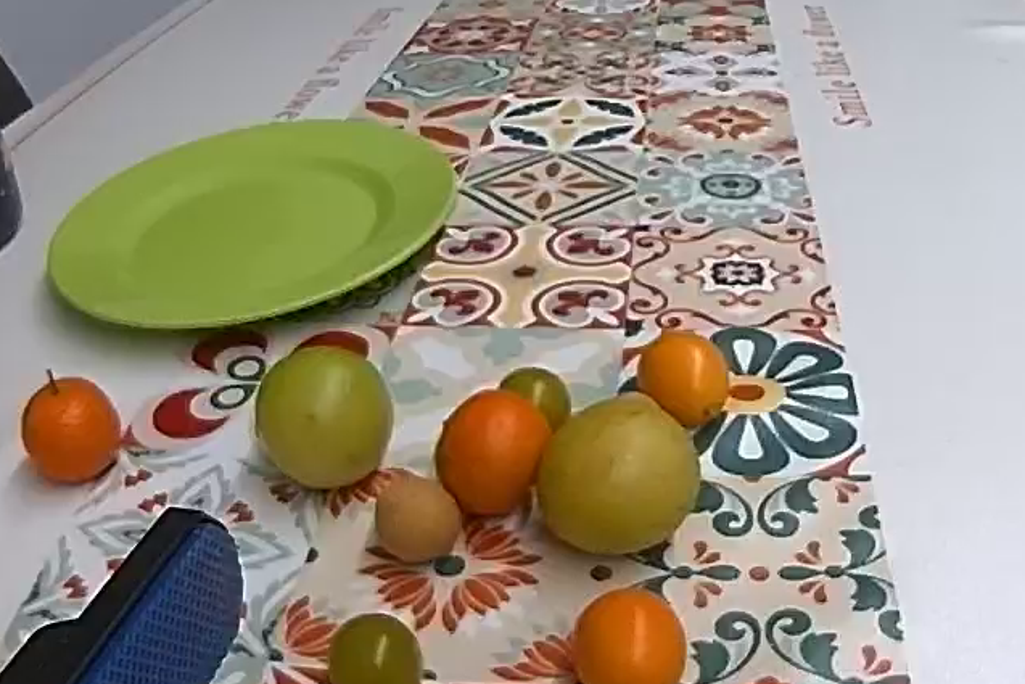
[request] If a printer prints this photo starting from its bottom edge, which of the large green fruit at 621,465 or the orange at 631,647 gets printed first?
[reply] the orange
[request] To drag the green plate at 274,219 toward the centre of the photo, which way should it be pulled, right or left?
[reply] right
